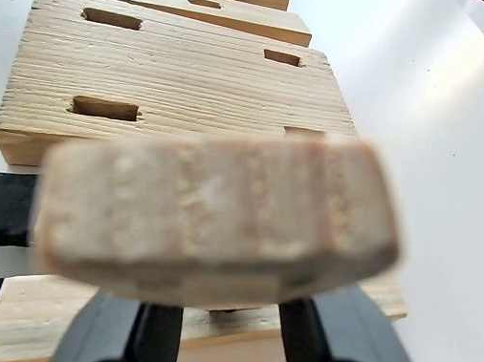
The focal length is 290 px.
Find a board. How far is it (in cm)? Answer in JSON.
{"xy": [106, 68], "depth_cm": 17.9}
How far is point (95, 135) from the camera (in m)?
0.155
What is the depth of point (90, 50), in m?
0.182
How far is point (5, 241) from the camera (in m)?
0.125
